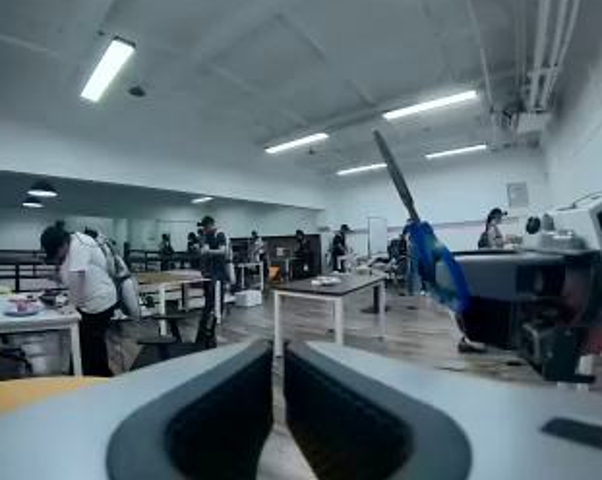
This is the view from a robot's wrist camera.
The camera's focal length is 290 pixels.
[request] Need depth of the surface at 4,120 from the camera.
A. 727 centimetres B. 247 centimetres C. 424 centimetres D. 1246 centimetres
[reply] B
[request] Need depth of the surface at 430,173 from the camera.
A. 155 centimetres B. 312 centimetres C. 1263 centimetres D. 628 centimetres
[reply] D
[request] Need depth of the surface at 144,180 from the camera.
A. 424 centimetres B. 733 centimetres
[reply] A
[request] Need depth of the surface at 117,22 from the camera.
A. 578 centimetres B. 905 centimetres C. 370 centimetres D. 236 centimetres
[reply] D
